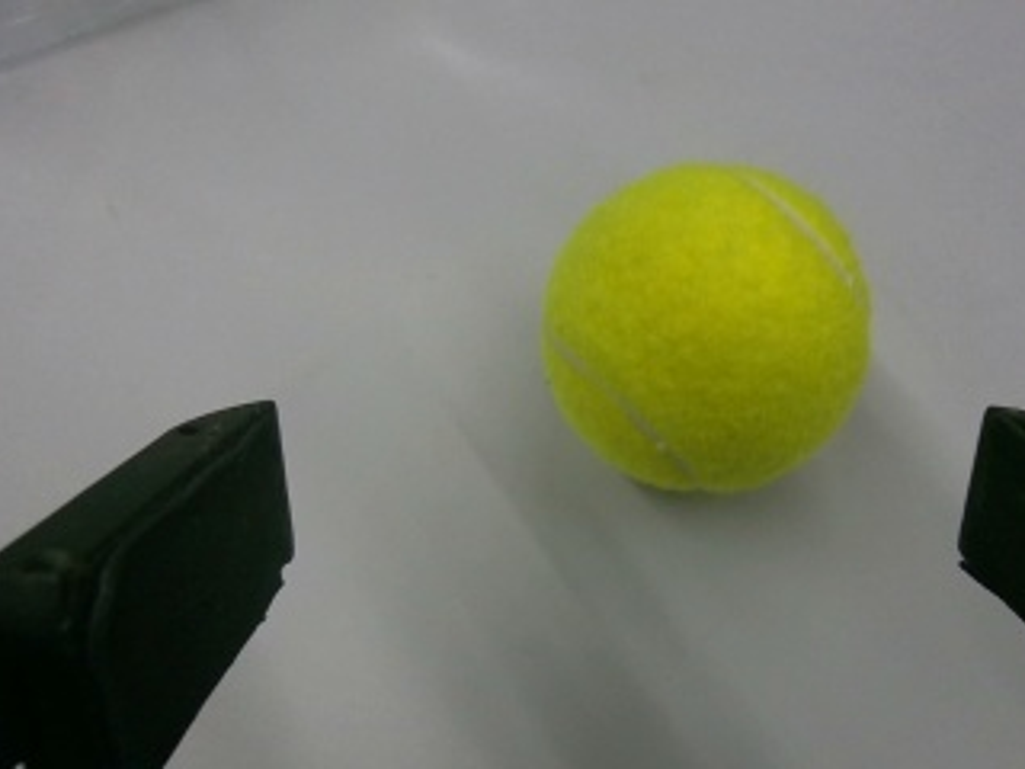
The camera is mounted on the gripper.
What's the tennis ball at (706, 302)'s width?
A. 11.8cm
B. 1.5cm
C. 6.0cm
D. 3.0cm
C
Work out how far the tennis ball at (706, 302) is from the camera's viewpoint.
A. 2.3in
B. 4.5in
B
